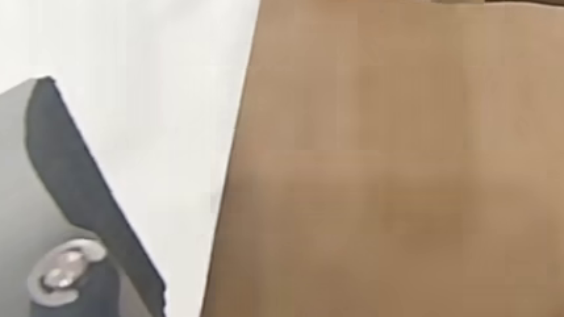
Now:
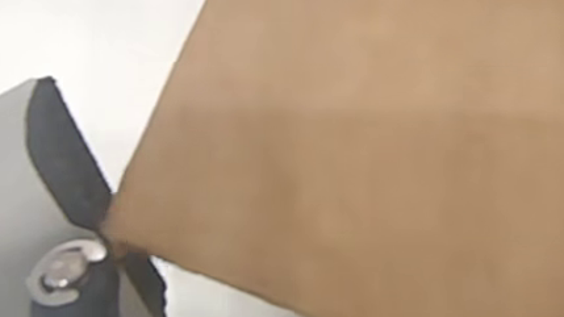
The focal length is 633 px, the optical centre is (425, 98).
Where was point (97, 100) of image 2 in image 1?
hidden
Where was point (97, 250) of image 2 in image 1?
on the gripper
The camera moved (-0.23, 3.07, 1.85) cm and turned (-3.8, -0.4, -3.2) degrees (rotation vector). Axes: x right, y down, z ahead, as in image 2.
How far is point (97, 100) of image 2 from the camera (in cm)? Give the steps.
Same point in image 1: hidden, so can't triangulate
Estimated depth ≈ 17.4 cm
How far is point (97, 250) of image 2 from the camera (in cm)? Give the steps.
Same point in image 1: it moves with the camera, so can't triangulate
Estimated depth ≈ 8.2 cm
